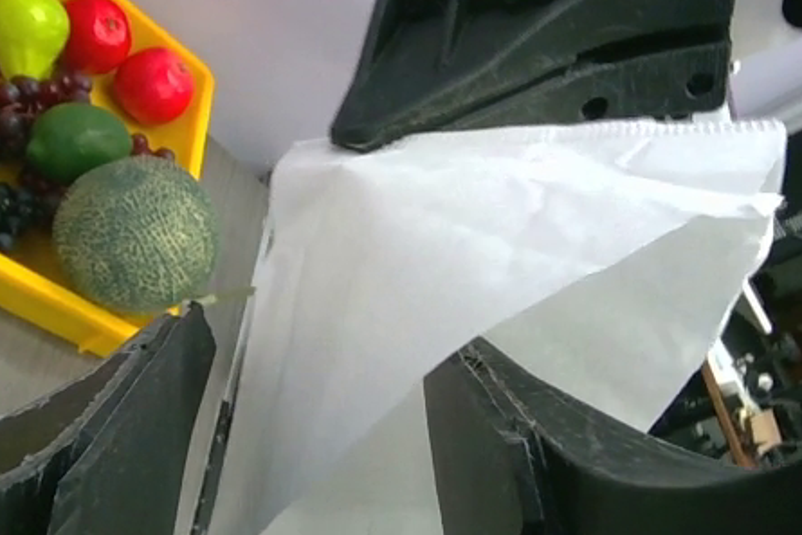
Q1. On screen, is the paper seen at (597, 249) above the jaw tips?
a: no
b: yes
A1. b

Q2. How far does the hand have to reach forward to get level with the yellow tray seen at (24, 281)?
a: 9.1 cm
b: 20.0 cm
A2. b

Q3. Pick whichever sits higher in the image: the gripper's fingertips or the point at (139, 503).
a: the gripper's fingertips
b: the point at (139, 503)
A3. a

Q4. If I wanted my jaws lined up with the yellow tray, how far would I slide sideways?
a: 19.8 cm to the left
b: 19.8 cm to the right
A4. a

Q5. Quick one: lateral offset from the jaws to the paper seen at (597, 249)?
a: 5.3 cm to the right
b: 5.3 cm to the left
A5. a

